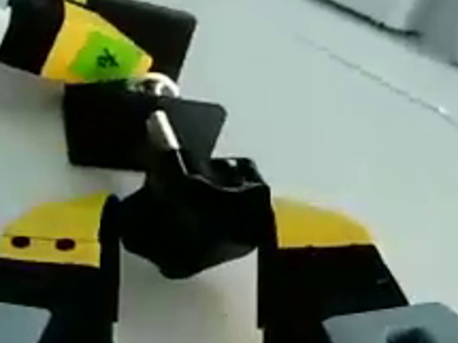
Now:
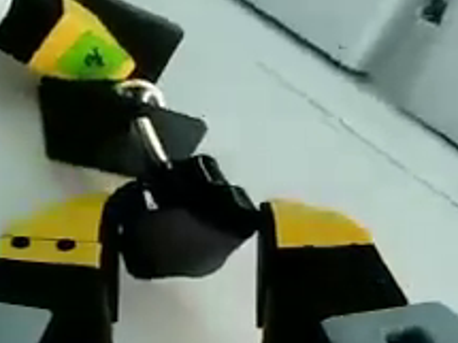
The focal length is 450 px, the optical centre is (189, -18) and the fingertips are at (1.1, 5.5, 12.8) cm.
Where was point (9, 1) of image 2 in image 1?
[8, 16]
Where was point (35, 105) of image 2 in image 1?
[59, 114]
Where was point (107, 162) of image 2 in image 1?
[131, 159]
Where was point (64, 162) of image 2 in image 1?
[86, 166]
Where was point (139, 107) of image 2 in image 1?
[154, 101]
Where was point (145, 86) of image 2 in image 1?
[157, 78]
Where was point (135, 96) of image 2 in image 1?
[148, 90]
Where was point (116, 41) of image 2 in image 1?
[128, 39]
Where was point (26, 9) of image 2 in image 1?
[26, 22]
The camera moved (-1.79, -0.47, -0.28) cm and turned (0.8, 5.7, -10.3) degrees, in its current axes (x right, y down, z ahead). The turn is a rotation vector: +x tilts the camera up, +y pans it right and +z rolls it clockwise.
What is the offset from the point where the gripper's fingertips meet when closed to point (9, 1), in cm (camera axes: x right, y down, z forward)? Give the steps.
Match in image 1: (8, 16)
Lens distortion: noticeable, but triangulation still works here
With the camera's turn undone = (8, 16) rotated by (-0.8, -5.7, 10.3) degrees = (-50, -15)
Shift in x = -50 − 9 = -59 px
Pixels from centre = -50 − 189 = -239 px
Depth = (focal length × move right − pixels from centre × move ahead) ÷ shift = (450 × (-1.79) − (-239) × (-0.28)) ÷ (-59) = (-805.5 − 66.92) ÷ (-59) = -872.42 ÷ (-59) = 14.8 cm
Right of the camera ≈ -6.3 cm
Down from the camera ≈ 0.7 cm
From the fingertips = (right, down, depth) − fingertips = (-6.3, 0.7, 14.8) − (1.1, 5.5, 12.8) = (-7.4, -4.8, 2.0) cm
Between the fingers? no
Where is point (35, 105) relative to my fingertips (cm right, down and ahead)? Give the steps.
Match in image 1: (59, 114)
Lens distortion: noticeable, but triangulation still works here
With the camera's turn undone = (59, 114) rotated by (-0.8, -5.7, 10.3) degrees = (-15, 95)
Shift in x = -15 − 35 = -50 px
Pixels from centre = -15 − 189 = -204 px
Depth = (focal length × move right − pixels from centre × move ahead) ÷ shift = (450 × (-1.79) − (-204) × (-0.28)) ÷ (-50) = (-805.5 − 57.12) ÷ (-50) = -862.62 ÷ (-50) = 17.3 cm
Right of the camera ≈ -6.4 cm
Down from the camera ≈ 5.1 cm
From the fingertips = (right, down, depth) − fingertips = (-6.4, 5.1, 17.3) − (1.1, 5.5, 12.8) = (-7.5, -0.4, 4.5) cm
Between the fingers? no
